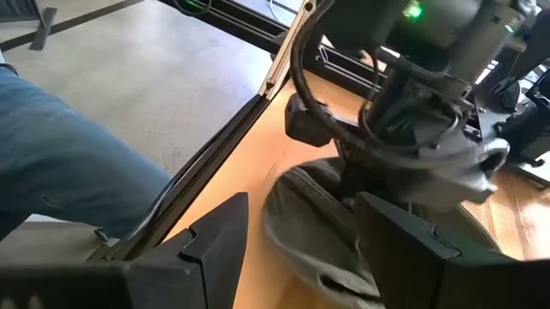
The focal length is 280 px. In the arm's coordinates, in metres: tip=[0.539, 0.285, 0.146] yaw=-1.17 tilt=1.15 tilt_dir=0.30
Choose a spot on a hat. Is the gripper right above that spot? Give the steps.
Hat: at (344, 224)
Where the gripper would land: (252, 305)
Offset right in the picture ≈ 0.076 m
Offset up in the picture ≈ 0.070 m
Picture right, in the arm's axes = (cos(yaw), sin(yaw)) = (cos(-1.17), sin(-1.17)) = (0.390, -0.921)
Picture up, in the arm's axes = (-sin(yaw), cos(yaw)) = (0.921, 0.390)
Move = offset right · picture right + offset up · picture up = 0.076 · (0.390, -0.921) + 0.070 · (0.921, 0.390) = (0.094, -0.043) m
Target = tip + move = (0.539, 0.285) + (0.094, -0.043) = (0.633, 0.242) m
Distance to move = √(0.094² + (-0.043)²) = 0.103 m
Lined up (within 0.02 m)? 0.103 ≥ 0.02, so no
